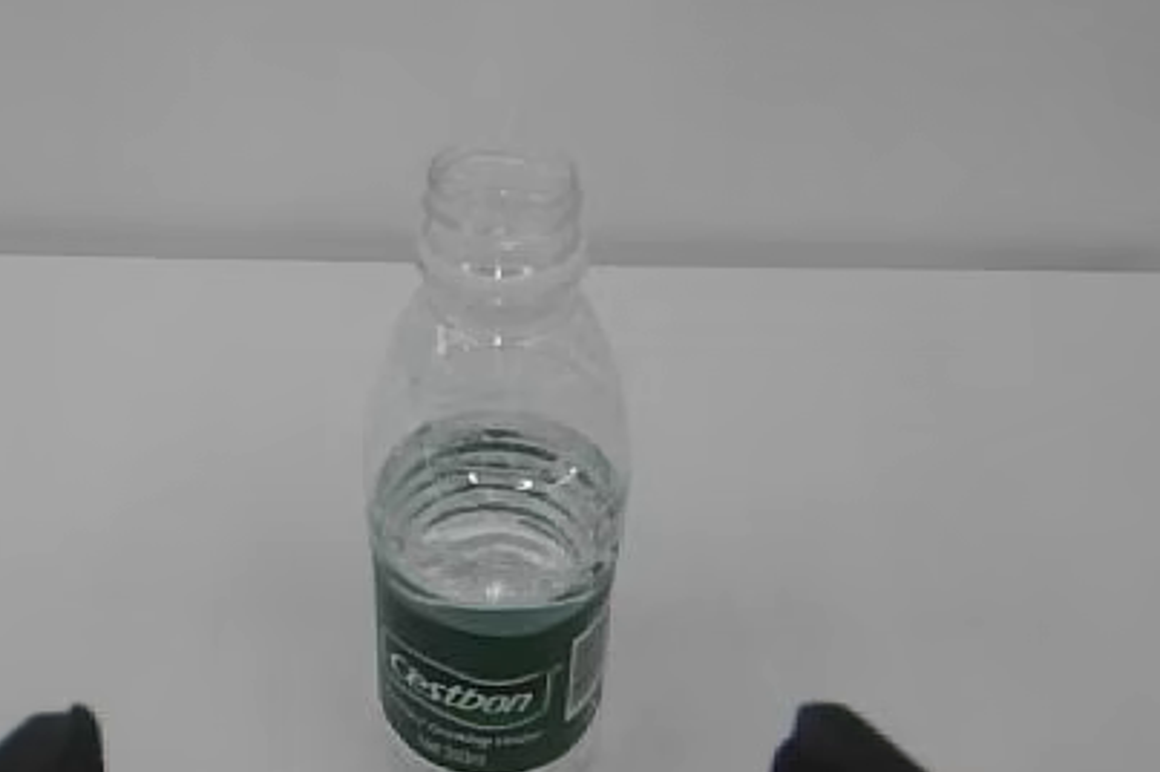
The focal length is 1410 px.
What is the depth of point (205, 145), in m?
0.53
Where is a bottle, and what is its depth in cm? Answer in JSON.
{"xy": [499, 442], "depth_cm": 29.8}
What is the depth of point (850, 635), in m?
0.41
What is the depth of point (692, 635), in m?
0.41
